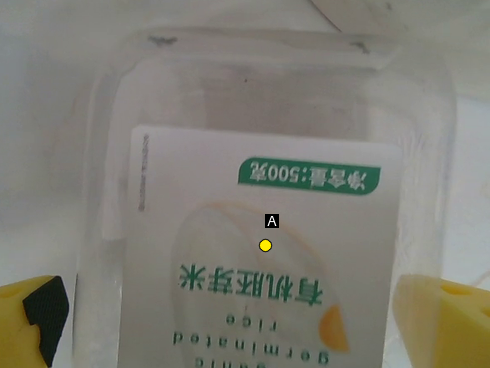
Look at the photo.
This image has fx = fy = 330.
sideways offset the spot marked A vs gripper 0.3 inches right
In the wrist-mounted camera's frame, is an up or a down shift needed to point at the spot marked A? up
